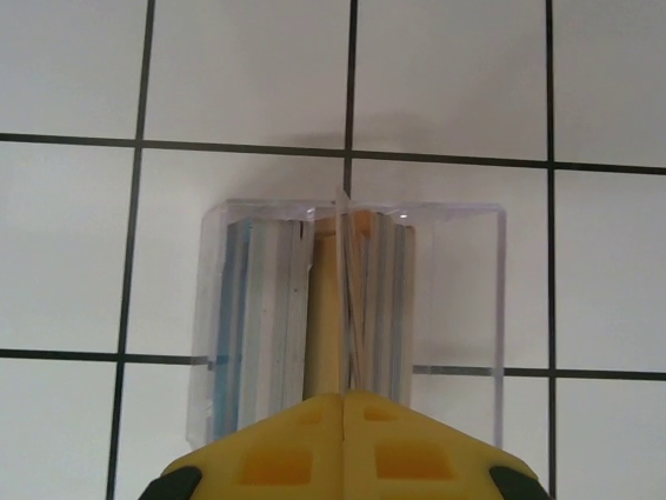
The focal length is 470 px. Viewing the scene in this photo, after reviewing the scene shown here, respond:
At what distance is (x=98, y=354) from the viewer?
209 millimetres

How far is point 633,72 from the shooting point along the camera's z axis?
9.12 inches

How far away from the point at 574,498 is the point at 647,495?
0.113 ft

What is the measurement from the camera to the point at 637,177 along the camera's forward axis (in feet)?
0.745

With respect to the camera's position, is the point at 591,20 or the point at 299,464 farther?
the point at 591,20

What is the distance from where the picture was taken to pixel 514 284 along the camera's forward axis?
0.220 metres

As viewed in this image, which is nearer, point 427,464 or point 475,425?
point 427,464

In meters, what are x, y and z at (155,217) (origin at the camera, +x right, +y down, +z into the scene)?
(-0.082, -0.015, 0.216)

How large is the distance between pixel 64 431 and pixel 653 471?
270mm

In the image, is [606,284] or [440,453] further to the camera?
[606,284]

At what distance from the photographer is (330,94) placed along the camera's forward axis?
0.736 feet

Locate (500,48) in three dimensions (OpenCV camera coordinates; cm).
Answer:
(8.4, -10.0, 23.0)

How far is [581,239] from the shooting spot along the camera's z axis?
223mm

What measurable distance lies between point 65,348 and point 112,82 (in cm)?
12.6

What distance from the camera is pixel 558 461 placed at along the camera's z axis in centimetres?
21.3

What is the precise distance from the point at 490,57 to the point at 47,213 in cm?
22.5

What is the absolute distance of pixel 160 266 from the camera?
0.214 m

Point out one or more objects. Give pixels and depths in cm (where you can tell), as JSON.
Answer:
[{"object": "clear tray", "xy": [480, 314]}, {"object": "credit cards", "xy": [324, 301], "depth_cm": 16.1}]
